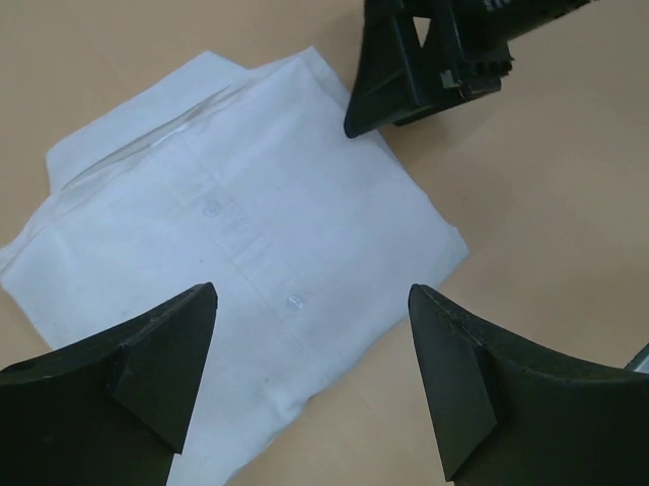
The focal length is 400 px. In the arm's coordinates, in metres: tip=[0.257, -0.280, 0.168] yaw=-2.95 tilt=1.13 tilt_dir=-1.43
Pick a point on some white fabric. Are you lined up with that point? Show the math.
White fabric: pixel (226, 179)
Where the gripper would land if lowered vertically: (298, 317)
Gap right in the picture: about -0.055 m
Gap up in the picture: about 0.099 m
Picture right, in the arm's axes = (cos(yaw), sin(yaw)) = (cos(-2.95), sin(-2.95)) = (-0.982, -0.190)
Picture up, in the arm's axes = (-sin(yaw), cos(yaw)) = (0.190, -0.982)
Move = gap right * picture right + gap up * picture up = -0.055 * (-0.982, -0.190) + 0.099 * (0.190, -0.982) = (0.073, -0.087) m
Target = tip + move = (0.257, -0.280) + (0.073, -0.087) = (0.330, -0.367) m
Distance to move = sqrt(0.073^2 + (-0.087)^2) = 0.114 m
Lined up (within 0.02 m)? 0.114 >= 0.02, so no
